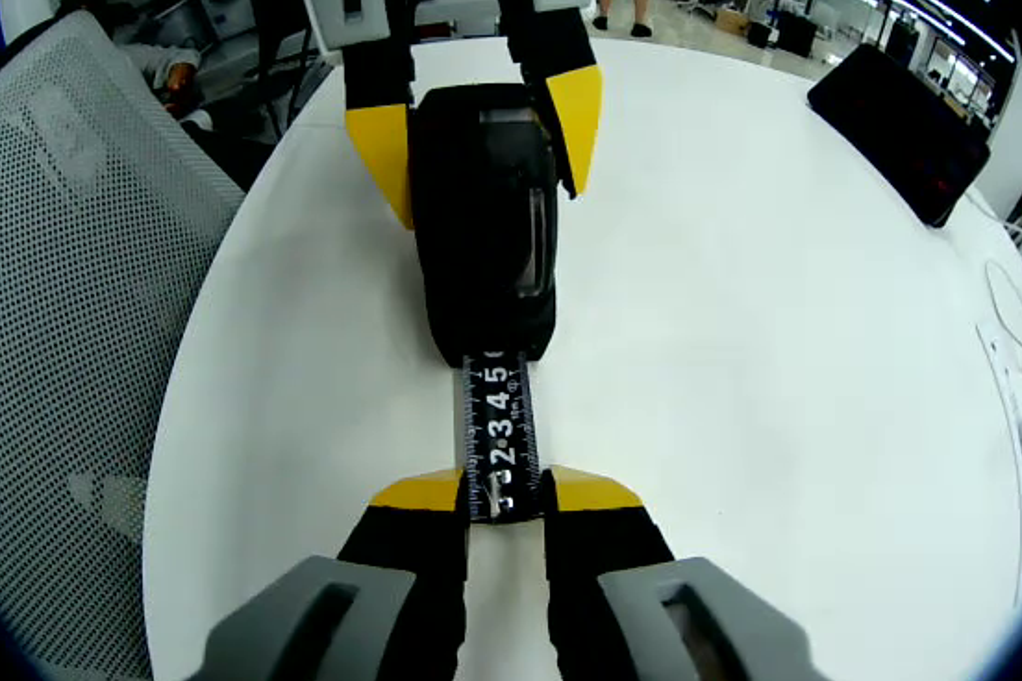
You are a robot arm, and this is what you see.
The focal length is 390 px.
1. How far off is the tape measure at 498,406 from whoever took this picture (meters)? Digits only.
0.130
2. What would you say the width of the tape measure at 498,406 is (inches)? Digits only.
0.9
